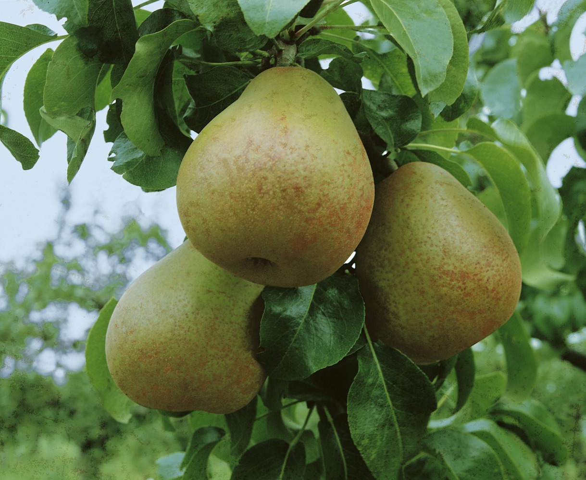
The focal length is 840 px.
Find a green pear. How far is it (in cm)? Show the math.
Pixel: (278, 183)
Edge pixels: (257, 282), (301, 68)
Span in the image = √((301 − 257)² + (282 − 68)²) = 218 px
Actual span ≈ 8.9 cm
Depth = focal length × actual span ÷ span in the image = 840 × 8.9 ÷ 218 = 34.3 cm
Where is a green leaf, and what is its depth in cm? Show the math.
Pixel: (144, 87)
Edge pixels: (132, 143), (171, 23)
Span in the image = √((171 − 132)² + (143 − 23)²) = 126 px
Actual span ≈ 5.5 cm
Depth = focal length × actual span ÷ span in the image = 840 × 5.5 ÷ 126 = 36.7 cm
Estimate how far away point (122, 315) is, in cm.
40.8
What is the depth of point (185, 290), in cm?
40.4
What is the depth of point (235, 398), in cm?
41.3
